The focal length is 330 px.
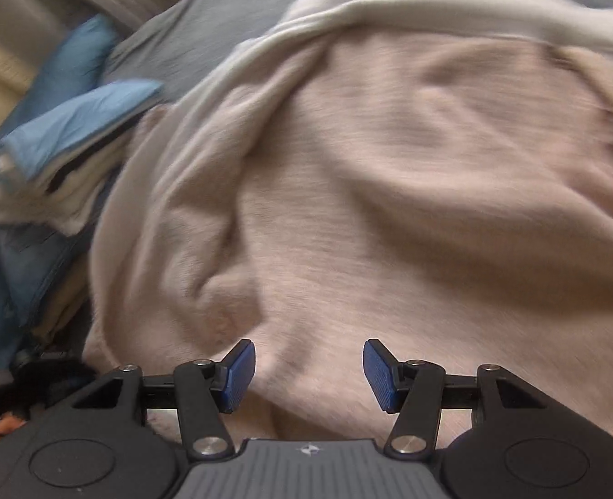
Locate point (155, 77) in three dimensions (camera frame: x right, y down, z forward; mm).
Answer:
(-300, -349, 574)

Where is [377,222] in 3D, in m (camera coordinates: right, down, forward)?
(0.058, -0.023, 0.277)

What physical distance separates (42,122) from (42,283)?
23.6cm

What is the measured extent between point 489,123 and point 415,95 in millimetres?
79

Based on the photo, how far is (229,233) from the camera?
342 mm

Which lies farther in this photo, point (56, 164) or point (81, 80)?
point (81, 80)

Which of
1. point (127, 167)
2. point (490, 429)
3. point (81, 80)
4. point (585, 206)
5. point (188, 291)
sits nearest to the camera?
point (490, 429)

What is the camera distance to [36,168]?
0.338 metres

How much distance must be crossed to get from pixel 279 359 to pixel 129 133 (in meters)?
0.409

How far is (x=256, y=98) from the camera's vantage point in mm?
363

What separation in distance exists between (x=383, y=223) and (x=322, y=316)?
0.090 metres

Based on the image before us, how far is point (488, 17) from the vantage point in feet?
0.867

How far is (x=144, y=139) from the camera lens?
0.435 m

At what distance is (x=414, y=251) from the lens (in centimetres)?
25.6

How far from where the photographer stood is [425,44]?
1.020 ft

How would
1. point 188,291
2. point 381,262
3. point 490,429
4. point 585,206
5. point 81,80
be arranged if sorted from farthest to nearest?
point 81,80, point 188,291, point 381,262, point 585,206, point 490,429

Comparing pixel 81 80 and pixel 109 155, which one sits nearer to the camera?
pixel 109 155

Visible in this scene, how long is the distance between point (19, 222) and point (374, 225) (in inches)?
18.74

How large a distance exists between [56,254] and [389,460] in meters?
0.486

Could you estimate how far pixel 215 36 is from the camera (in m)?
0.516

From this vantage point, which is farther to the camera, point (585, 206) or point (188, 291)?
point (188, 291)

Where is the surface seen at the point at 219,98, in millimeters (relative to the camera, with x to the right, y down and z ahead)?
(-109, -192, 394)

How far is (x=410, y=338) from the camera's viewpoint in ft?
0.770
